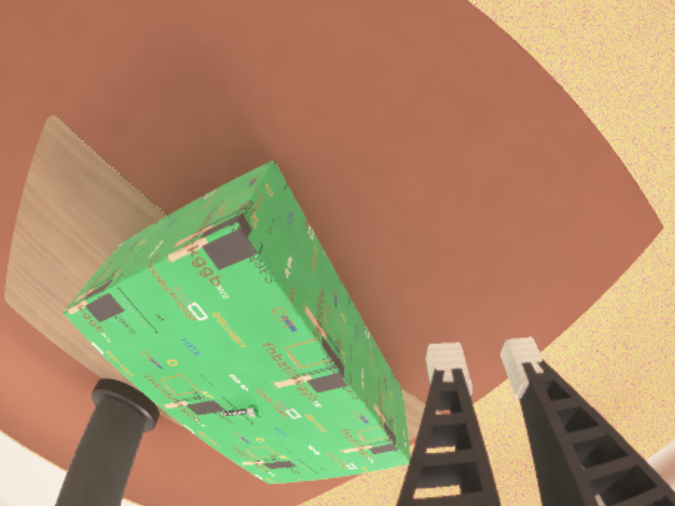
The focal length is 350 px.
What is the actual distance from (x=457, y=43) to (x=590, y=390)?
6.259ft

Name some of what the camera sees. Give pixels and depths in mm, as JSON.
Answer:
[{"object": "bolt", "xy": [250, 409], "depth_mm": 195}, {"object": "box", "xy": [248, 335], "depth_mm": 166}]

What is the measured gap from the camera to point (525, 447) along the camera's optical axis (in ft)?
5.553

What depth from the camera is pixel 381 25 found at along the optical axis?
0.518 ft

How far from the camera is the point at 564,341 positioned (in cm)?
116.7

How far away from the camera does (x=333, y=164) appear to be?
20.2cm

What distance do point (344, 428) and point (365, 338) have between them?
0.069 m

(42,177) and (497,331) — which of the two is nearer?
(42,177)

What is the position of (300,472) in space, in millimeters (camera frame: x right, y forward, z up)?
(-33, 261, -188)

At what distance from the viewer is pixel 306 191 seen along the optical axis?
8.33 inches

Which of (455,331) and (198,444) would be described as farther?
(198,444)

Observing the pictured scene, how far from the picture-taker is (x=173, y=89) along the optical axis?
17.6 cm

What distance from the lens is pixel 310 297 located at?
0.591ft

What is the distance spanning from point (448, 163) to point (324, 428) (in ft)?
0.614

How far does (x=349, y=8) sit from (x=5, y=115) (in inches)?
10.46

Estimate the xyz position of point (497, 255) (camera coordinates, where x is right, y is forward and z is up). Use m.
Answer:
(0.113, 0.233, -0.002)

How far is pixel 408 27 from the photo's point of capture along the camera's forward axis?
6.20 inches
